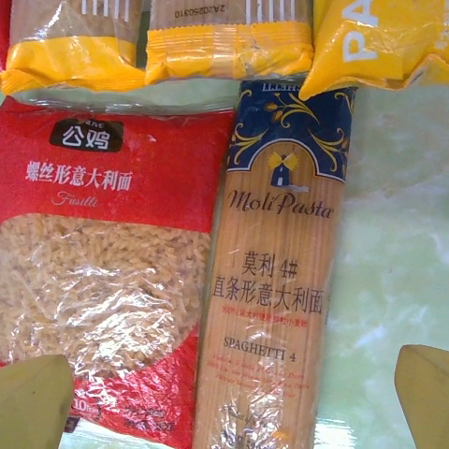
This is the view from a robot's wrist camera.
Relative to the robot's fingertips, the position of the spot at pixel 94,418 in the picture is lower.
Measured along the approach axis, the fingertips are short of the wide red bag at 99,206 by 0.154 metres.
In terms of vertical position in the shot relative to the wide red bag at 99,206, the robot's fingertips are further down.
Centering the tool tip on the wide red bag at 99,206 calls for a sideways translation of 0.086 metres left.
